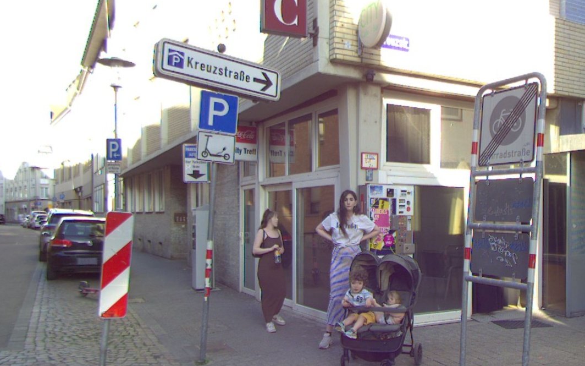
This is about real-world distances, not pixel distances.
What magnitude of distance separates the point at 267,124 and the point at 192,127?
4012mm

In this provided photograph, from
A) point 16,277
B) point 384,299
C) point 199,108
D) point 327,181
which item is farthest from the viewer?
point 16,277

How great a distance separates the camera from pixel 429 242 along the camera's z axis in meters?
4.41

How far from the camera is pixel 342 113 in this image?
691 cm

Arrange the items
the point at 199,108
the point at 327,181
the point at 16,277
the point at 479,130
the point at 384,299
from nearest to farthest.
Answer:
1. the point at 479,130
2. the point at 384,299
3. the point at 199,108
4. the point at 327,181
5. the point at 16,277

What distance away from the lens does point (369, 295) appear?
5500mm

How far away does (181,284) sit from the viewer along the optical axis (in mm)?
11529

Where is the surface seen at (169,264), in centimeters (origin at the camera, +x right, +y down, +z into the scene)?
(-353, 227, 1613)

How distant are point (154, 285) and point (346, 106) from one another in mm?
6924

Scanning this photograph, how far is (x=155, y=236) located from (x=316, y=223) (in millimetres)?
14873

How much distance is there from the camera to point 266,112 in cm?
933

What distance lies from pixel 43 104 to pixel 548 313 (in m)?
85.9

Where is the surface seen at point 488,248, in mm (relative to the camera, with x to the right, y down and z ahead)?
(1563, 499, 4152)

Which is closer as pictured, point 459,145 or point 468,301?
point 459,145

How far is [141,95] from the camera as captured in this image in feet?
62.3

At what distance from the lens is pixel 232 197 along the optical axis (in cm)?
1097

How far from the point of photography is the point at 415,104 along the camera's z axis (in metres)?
7.40

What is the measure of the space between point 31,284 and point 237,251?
14.7 ft

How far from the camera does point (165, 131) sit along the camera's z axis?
615 inches

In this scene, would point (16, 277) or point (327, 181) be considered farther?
point (16, 277)

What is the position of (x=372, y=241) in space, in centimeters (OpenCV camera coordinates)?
(97, 69, 648)

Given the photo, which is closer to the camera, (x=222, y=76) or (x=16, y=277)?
(x=222, y=76)

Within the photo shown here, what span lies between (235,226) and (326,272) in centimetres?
476
